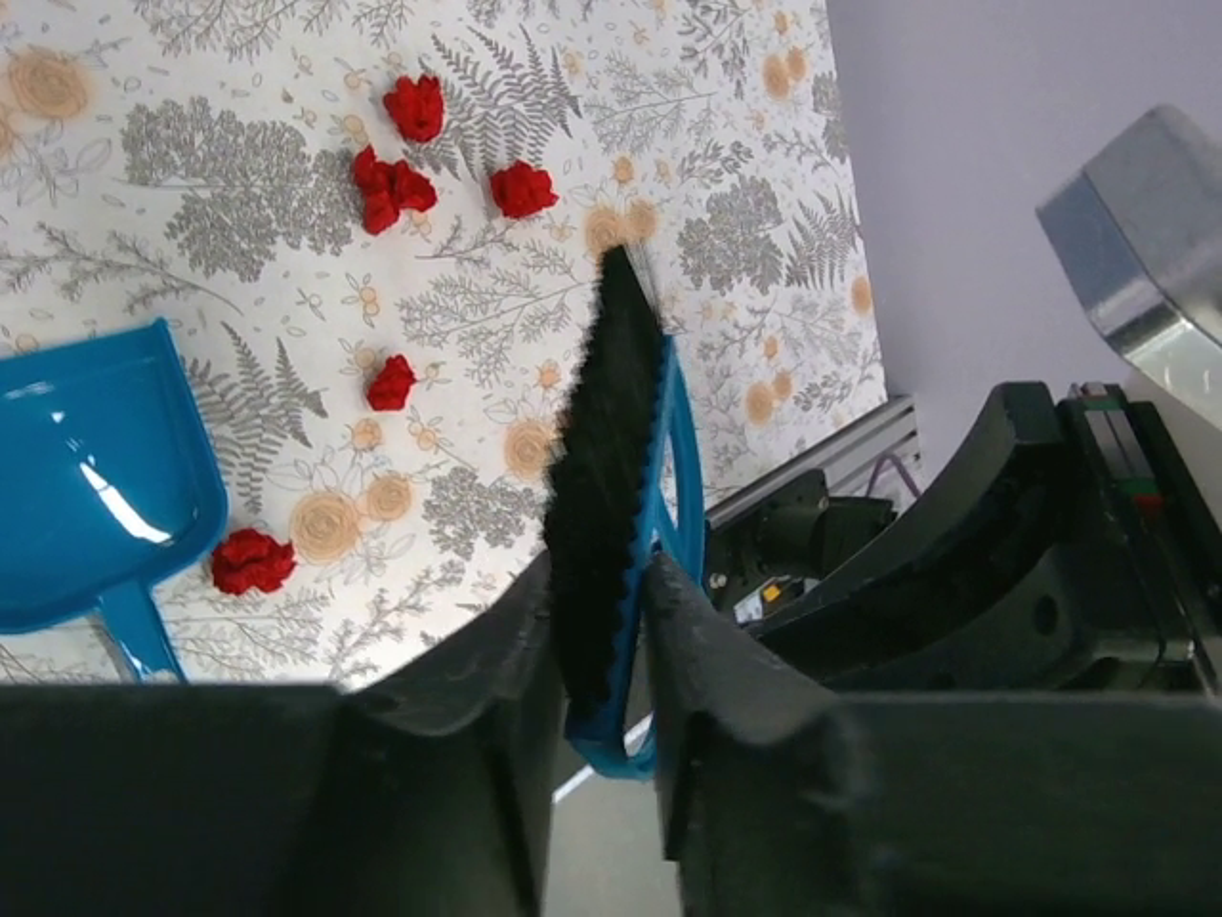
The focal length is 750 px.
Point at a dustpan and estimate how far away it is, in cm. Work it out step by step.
Pixel: (117, 505)
Opposite edges: (113, 335), (113, 640)
Apparent span = 640 - 335 = 305 px
True span ≈ 14.1 cm
Distance from the camera = focal length * true span / apparent span = 750 * 14.1 / 305 = 34.7 cm
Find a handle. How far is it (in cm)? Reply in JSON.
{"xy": [128, 612], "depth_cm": 33.9}
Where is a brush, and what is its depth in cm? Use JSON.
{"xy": [608, 520], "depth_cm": 12.4}
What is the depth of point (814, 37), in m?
0.729
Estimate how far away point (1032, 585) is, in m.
0.137
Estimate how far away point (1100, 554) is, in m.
0.131
